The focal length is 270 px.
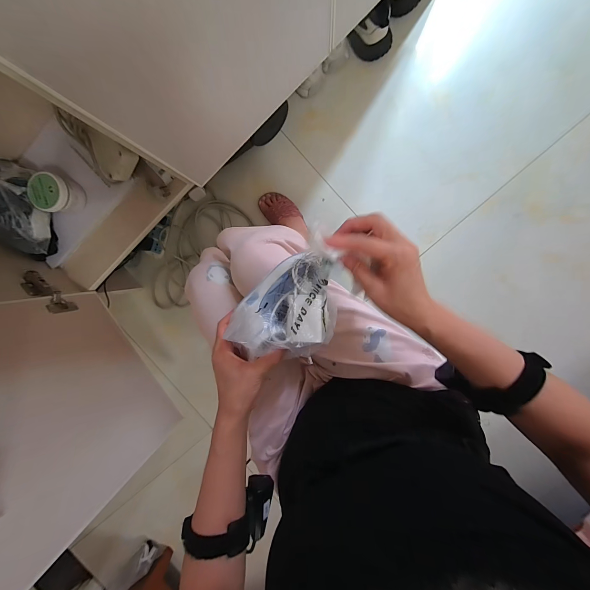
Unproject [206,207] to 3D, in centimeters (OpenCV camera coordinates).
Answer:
(-26.9, -26.5, 82.0)

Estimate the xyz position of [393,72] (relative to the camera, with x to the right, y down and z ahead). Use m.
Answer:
(0.265, -0.598, 0.730)

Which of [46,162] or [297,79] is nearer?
[297,79]

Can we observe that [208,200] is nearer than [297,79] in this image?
No

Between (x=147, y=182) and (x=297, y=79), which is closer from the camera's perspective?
(x=297, y=79)

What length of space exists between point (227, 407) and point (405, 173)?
0.734m

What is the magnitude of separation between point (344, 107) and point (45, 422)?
0.976 m

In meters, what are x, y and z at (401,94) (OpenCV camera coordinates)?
(0.281, -0.531, 0.719)

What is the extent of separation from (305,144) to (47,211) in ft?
2.203

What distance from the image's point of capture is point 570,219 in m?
0.721

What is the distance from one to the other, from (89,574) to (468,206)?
5.823ft

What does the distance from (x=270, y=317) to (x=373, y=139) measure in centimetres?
67.5

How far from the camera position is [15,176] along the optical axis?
0.558 m

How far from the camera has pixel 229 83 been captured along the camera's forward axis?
44.5 centimetres

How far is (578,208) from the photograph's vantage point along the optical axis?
707 millimetres

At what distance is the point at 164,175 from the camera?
60.4 cm

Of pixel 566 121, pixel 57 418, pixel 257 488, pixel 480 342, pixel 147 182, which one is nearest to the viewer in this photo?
pixel 480 342

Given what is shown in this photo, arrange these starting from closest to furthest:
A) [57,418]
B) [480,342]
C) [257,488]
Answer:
[480,342]
[257,488]
[57,418]

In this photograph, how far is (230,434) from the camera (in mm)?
311

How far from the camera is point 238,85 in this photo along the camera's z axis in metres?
0.456

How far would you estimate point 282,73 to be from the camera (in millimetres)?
505

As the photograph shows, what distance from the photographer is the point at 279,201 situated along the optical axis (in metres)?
0.771

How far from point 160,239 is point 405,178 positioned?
0.724 m
